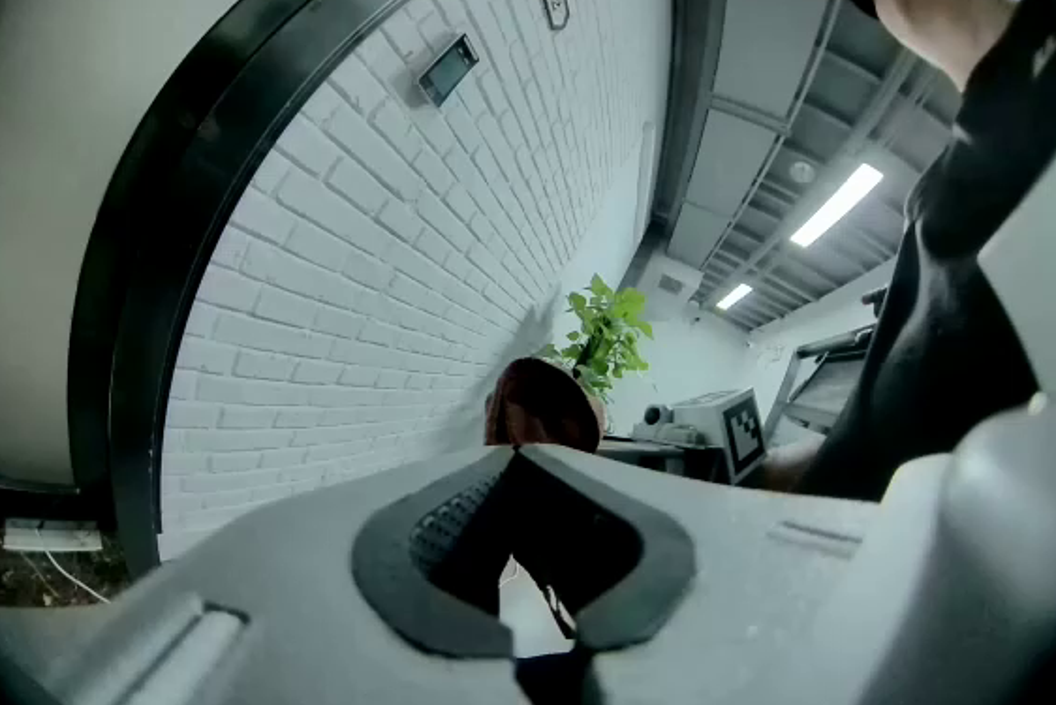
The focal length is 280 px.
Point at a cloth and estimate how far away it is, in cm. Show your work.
Location: (543, 403)
Opposite edges: (487, 400), (592, 406)
Span in pixels = √((592 - 487)² + (406 - 400)²) = 105 px
Physical span ≈ 6.5 cm
Distance from the camera = focal length · physical span / span in pixels = 280 · 6.5 / 105 = 17.3 cm
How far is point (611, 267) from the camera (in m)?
2.668
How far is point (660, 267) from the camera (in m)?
3.643
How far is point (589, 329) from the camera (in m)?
1.539
